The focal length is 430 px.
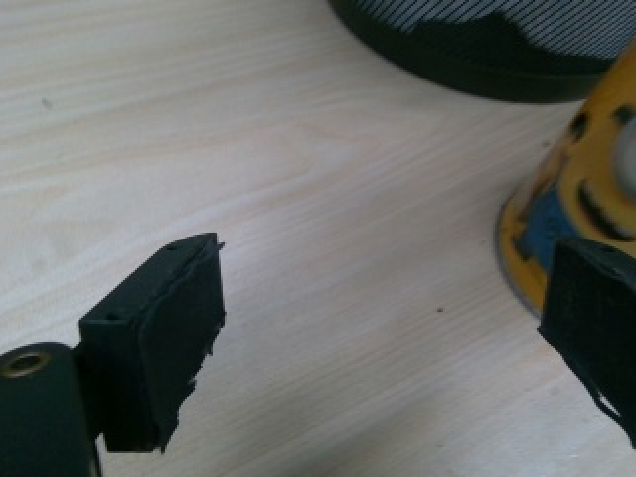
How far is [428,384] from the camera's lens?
0.132m

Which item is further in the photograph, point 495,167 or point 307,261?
point 495,167

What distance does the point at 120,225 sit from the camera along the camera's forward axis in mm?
156

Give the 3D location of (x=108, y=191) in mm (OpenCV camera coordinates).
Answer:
(-76, -17, 163)

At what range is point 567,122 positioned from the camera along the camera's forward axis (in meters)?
0.190

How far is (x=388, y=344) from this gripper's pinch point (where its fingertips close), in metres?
0.037

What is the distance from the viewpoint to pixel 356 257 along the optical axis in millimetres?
153

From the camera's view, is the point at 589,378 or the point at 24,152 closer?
the point at 589,378

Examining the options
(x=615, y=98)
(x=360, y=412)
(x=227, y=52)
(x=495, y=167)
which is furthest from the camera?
(x=227, y=52)

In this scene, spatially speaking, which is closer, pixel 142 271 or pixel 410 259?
pixel 142 271

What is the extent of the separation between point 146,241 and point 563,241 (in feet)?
0.424

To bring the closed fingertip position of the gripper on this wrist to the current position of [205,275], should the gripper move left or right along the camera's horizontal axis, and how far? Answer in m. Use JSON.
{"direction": "left", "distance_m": 0.040}

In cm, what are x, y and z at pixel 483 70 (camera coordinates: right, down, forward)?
(7.2, -7.3, 18.3)

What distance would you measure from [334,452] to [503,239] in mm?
92

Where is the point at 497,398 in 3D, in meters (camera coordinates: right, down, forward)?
(0.056, 0.050, 0.130)

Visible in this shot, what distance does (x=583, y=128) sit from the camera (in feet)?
0.378

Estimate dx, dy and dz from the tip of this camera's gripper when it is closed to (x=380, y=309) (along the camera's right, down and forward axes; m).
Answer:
(0.004, 0.016, 0.031)

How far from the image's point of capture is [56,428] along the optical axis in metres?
0.052

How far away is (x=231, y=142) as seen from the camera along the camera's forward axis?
17.7 cm

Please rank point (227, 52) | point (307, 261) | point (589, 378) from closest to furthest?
point (589, 378)
point (307, 261)
point (227, 52)

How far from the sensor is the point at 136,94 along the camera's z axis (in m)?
0.187

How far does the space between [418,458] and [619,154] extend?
3.87 inches

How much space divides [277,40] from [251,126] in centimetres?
5.6

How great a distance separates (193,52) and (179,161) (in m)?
0.063

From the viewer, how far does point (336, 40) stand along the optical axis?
0.210 m

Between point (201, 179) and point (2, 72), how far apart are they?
0.337ft

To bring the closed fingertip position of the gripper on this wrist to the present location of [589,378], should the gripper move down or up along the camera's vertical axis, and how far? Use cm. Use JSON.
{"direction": "down", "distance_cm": 1.9}
